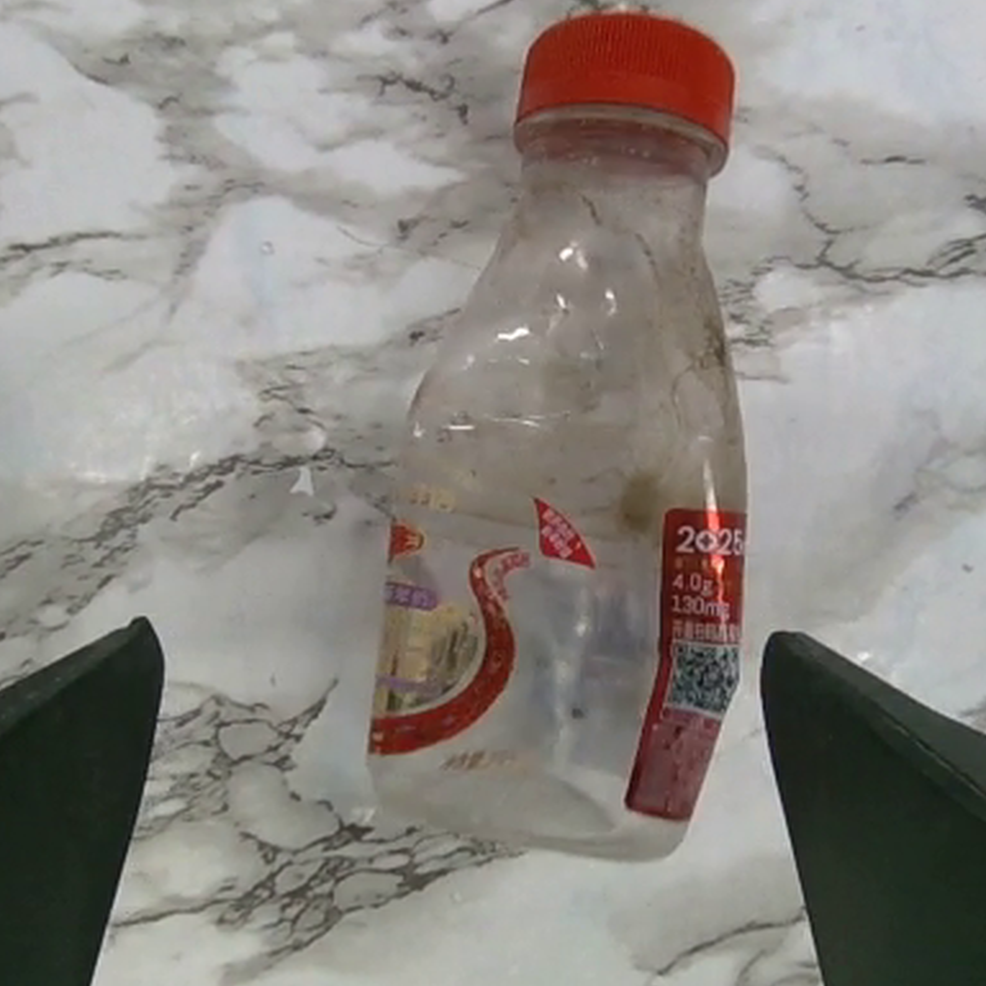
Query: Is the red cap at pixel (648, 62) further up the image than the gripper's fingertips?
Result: Yes
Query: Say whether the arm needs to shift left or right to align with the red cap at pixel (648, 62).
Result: right
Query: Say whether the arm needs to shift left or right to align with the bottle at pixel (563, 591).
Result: right
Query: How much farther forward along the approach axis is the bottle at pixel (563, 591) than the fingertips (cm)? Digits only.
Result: 1.5
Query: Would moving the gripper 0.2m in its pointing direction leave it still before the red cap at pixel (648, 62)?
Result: No
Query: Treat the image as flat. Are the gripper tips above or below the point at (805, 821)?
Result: Above
